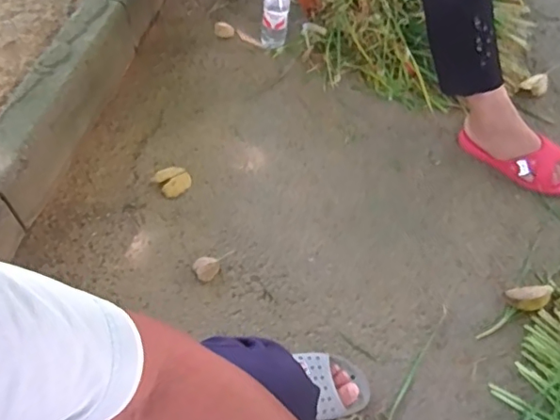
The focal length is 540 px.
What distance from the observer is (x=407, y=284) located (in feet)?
3.21

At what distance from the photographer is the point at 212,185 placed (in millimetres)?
1046

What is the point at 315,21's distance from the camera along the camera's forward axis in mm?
1233

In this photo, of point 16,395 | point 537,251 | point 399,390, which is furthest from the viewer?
point 537,251

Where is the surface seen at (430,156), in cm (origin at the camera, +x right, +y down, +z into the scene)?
(30.2, -10.9, 113.1)

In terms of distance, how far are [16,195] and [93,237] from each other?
16.2 centimetres

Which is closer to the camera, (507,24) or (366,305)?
(366,305)

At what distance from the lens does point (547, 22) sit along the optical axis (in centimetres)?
134.8

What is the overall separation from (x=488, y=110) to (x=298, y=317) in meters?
0.53

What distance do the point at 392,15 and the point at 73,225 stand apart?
826 millimetres

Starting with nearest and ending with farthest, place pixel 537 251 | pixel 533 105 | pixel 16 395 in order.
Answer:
1. pixel 16 395
2. pixel 537 251
3. pixel 533 105

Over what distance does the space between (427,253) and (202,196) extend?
43.0 centimetres

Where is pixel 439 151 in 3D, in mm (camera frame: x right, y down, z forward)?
(321, -121, 1141)

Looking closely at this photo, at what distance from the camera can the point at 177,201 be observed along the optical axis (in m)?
1.01

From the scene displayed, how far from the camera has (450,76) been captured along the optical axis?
3.403ft

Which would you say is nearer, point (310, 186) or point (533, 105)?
point (310, 186)

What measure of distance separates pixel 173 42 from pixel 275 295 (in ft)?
2.14

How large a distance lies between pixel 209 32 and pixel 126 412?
105.8 cm

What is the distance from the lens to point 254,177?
1.06 meters

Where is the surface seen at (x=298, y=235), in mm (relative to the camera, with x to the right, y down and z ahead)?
(31, 48, 1006)

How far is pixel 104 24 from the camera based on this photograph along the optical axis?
3.409 ft

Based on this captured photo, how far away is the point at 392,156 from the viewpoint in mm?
1120

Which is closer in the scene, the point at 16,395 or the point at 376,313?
the point at 16,395
